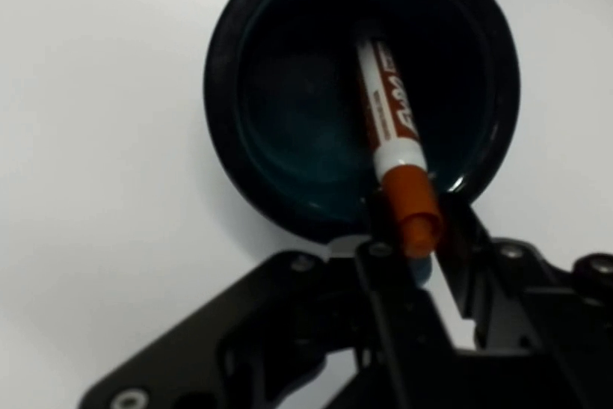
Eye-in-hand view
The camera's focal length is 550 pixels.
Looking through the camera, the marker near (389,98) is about 7.0 inches away.
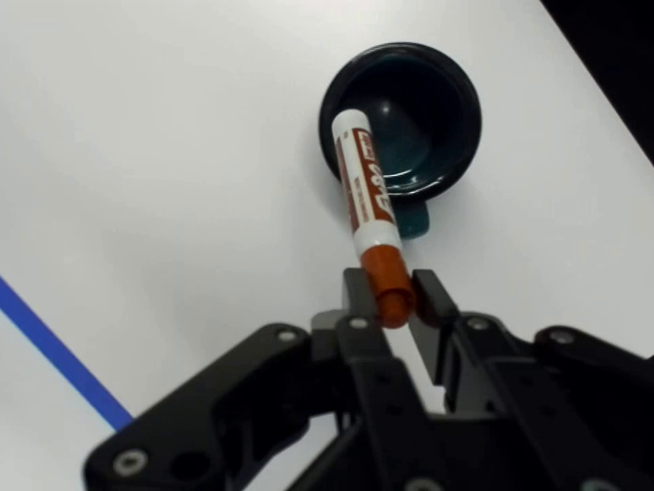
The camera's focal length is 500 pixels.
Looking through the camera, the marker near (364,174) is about 8.4 inches away.
